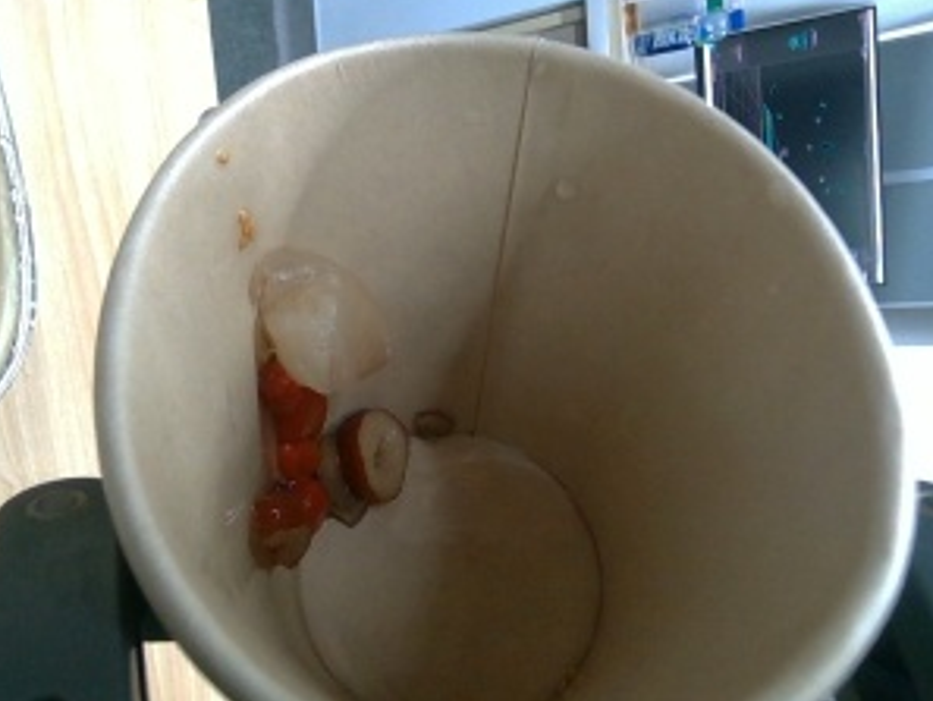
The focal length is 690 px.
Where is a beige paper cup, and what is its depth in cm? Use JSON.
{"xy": [601, 259], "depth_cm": 10.2}
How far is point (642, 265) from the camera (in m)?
0.10
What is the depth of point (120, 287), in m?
0.07
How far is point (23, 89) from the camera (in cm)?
32.2
